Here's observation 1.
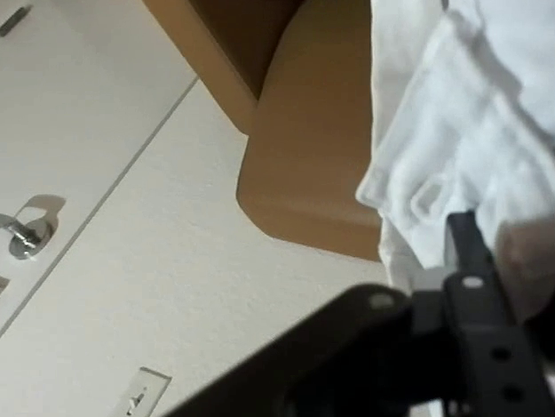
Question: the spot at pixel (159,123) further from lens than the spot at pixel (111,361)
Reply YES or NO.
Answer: YES

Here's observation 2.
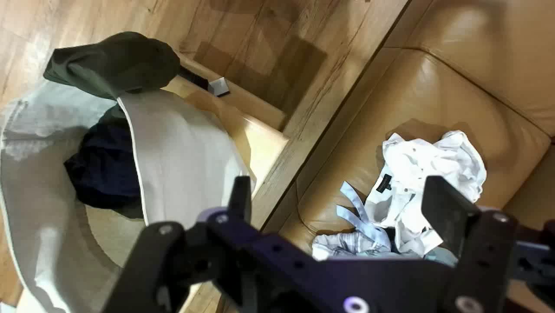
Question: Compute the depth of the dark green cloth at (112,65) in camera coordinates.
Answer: Approximately 0.51 metres.

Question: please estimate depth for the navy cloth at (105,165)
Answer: 0.68 metres, roughly.

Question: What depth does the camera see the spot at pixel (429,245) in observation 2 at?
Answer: Maybe 0.84 metres.

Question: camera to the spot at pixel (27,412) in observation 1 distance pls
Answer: The camera is 1.14 metres from the spot at pixel (27,412) in observation 1.

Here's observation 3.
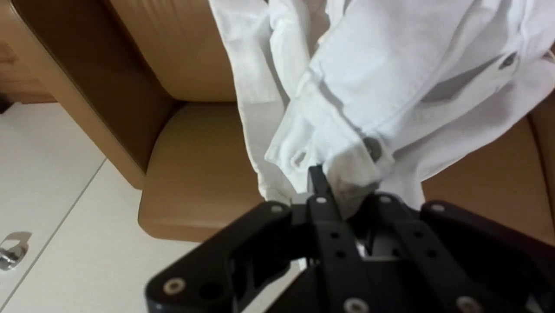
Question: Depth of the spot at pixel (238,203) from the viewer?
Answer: It's roughly 0.94 metres from the lens.

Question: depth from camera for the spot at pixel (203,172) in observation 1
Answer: Estimated at 1.29 metres.

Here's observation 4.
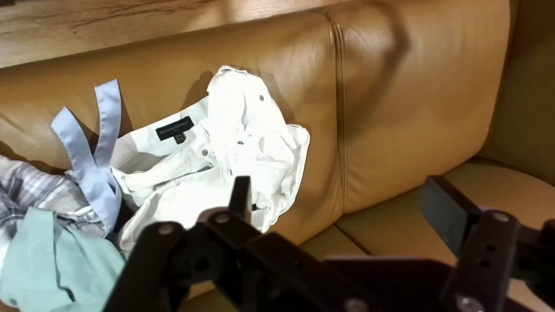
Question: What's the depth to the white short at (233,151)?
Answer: It's about 0.47 metres away.

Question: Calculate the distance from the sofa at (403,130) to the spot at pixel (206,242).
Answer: About 0.73 metres, straight-line.

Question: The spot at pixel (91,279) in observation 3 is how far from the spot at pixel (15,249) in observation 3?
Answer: Approximately 0.40 metres.

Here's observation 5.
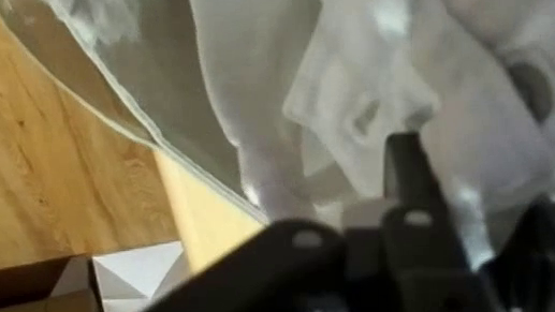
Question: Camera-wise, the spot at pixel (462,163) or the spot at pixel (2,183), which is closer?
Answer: The spot at pixel (462,163) is the nearer one.

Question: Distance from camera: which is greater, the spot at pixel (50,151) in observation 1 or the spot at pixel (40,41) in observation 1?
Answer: The spot at pixel (40,41) in observation 1, I'd say.

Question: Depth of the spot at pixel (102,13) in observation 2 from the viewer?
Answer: About 1.19 metres.

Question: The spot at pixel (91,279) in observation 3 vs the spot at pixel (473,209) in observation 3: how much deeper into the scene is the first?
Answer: Roughly 0.30 metres farther from the camera.

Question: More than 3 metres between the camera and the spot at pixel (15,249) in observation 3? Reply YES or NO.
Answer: NO

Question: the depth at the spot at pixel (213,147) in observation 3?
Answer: Roughly 1.03 metres from the viewpoint.

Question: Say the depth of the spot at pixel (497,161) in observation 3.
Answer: About 0.81 metres from the camera.

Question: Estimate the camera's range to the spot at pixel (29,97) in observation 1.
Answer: 1.78 metres or so.

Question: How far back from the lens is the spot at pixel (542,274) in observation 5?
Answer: I'd say 0.13 metres.

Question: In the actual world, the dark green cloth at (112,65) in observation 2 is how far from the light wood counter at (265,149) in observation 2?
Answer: Estimated: 0.44 metres.

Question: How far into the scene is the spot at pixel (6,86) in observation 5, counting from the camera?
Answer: That's 1.37 metres.

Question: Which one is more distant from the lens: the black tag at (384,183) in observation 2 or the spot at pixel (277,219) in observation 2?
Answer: The farther one is the spot at pixel (277,219) in observation 2.

